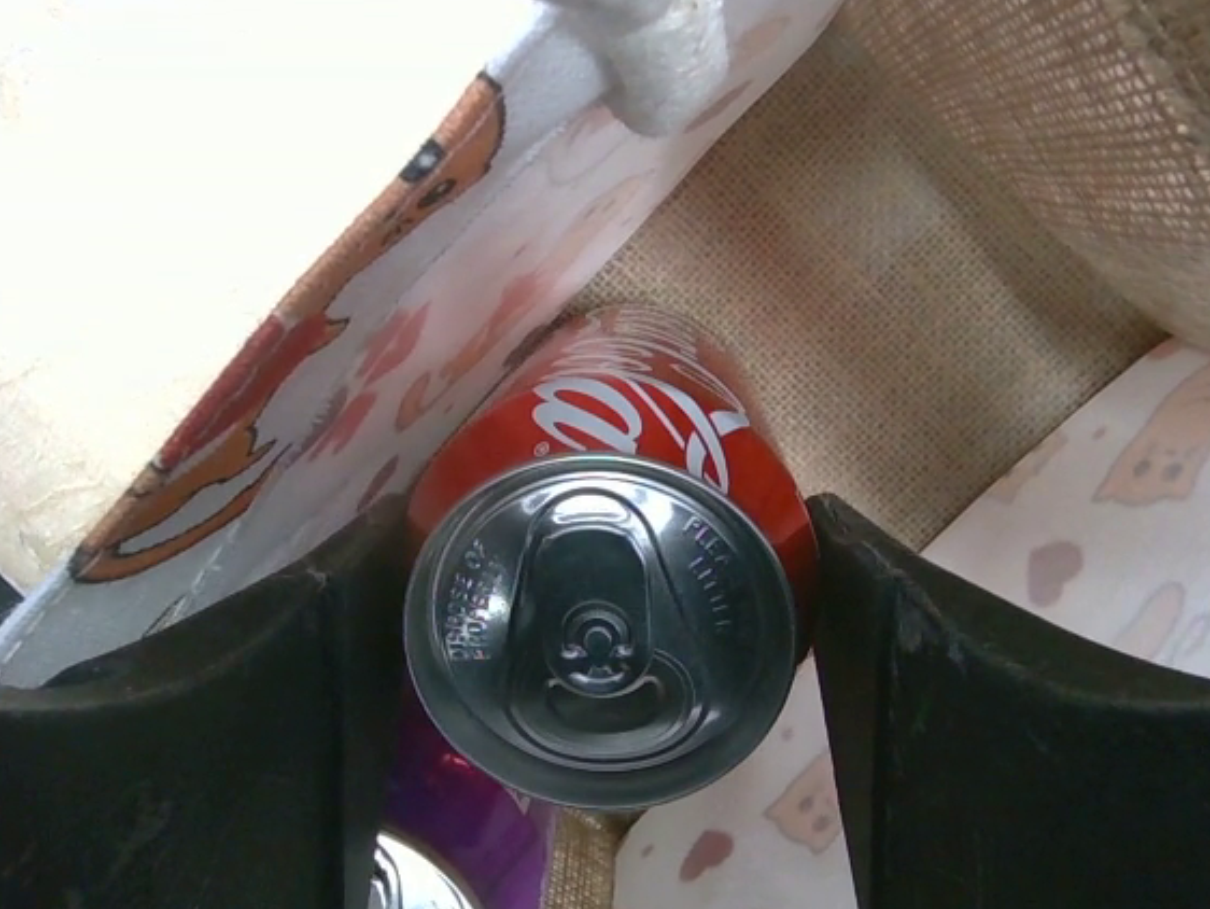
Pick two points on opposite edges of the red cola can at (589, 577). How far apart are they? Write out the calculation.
Actual span ≈ 6.0 cm
Opposite edges: (410, 667), (791, 477)
Span in pixels = √((791 - 410)² + (667 - 477)²) = 426 px
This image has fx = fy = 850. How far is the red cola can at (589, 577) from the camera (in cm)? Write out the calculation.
Distance = focal length × actual span / span in pixels = 850 × 6.0 / 426 = 12.0 cm
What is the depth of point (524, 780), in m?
0.12
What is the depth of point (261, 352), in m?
0.08
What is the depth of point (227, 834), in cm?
7.1
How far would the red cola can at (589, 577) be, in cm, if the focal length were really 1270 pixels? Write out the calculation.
Distance = focal length × actual span / span in pixels = 1270 × 6.0 / 426 = 17.9 cm
